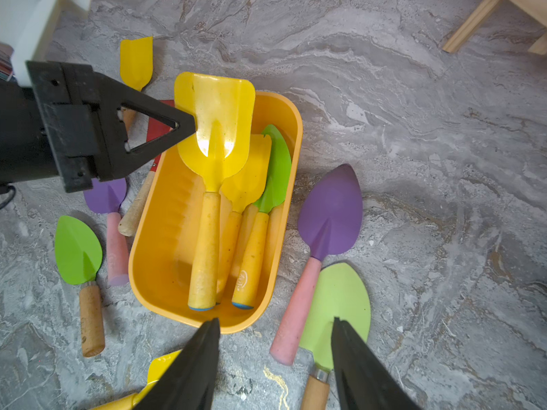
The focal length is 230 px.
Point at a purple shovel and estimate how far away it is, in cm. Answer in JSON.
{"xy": [330, 218], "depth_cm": 27.9}
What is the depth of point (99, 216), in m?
0.36
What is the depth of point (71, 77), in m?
0.13
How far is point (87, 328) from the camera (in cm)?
28.1
